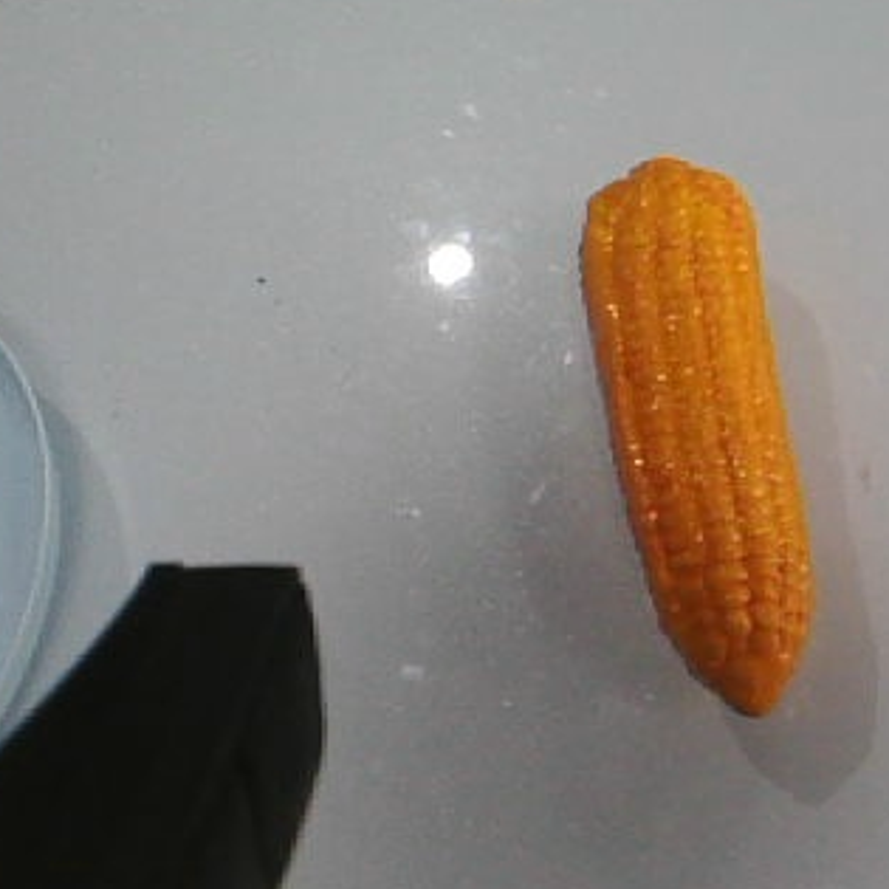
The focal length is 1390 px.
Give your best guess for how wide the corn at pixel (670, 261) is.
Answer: 40 mm
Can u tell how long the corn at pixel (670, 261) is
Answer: 134 mm
